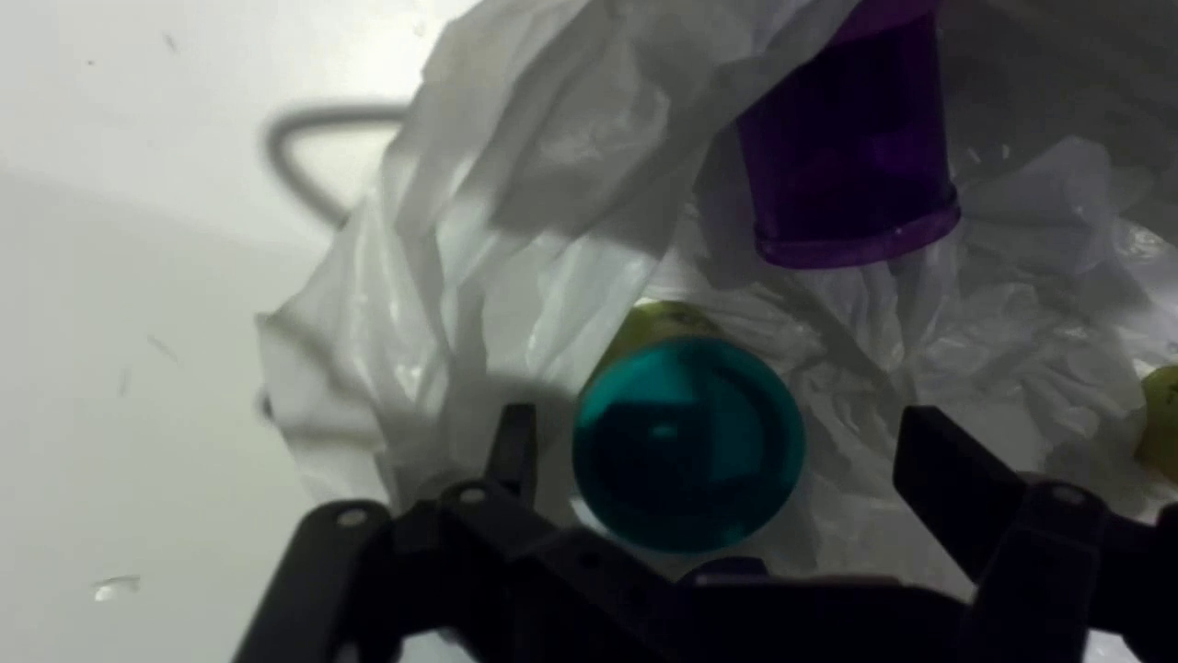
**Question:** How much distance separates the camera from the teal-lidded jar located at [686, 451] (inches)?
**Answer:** ~5.7 inches

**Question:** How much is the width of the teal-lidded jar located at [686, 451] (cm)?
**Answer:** ~4.9 centimetres

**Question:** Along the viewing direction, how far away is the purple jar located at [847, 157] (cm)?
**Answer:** ~14.3 centimetres

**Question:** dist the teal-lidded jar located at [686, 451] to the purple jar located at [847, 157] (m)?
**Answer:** ~0.071 metres

